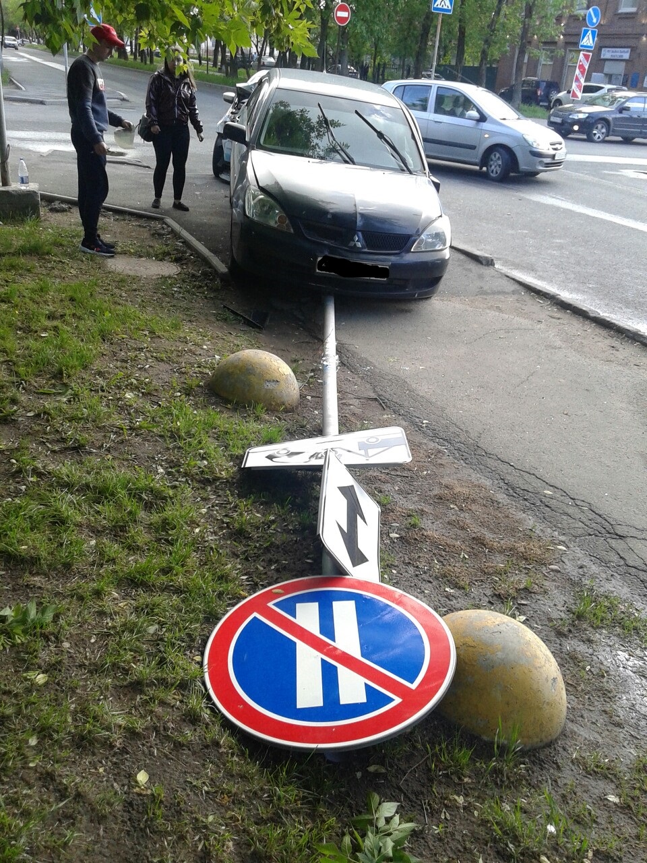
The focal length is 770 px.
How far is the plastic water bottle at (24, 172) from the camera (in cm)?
898.4
